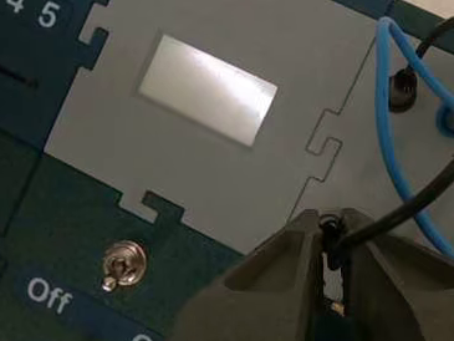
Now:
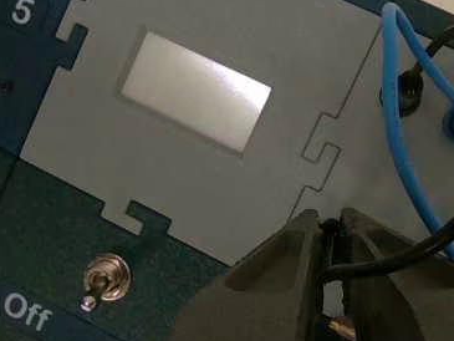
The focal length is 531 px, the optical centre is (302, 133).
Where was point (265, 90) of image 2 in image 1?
[272, 89]
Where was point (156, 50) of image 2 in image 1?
[171, 52]
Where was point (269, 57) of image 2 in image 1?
[276, 59]
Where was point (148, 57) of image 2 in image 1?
[164, 59]
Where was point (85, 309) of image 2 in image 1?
[103, 292]
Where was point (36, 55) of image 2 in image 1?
[60, 56]
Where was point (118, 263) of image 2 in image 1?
[135, 249]
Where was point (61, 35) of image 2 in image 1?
[83, 38]
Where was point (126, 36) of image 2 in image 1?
[144, 39]
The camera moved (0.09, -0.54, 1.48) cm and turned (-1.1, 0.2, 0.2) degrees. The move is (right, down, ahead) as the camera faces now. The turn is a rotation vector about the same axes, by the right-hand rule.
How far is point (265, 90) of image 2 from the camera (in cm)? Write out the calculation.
Same point in image 1: (272, 89)
Lens distortion: small
Without the rotation = (272, 89) rotated by (1.1, -0.2, -0.2) degrees = (270, 79)
Disparity in y = 79 - 90 = -11 px
Pixels from centre = 79 - 133 = -54 px
Depth = (focal length × move down - pixels from centre × move ahead) / disparity = (531 × (-0.54) - (-54) × 1.48) / (-11) = (-286.74 - (-79.92)) / (-11) = -206.82 / (-11) = 18.8 cm
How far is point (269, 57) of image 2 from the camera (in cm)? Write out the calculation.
Same point in image 1: (276, 59)
Lens distortion: small
Without the rotation = (276, 59) rotated by (1.1, -0.2, -0.2) degrees = (274, 49)
Disparity in y = 49 - 57 = -8 px, too small to triangulate
Depth by eye ≈ 18.2 cm
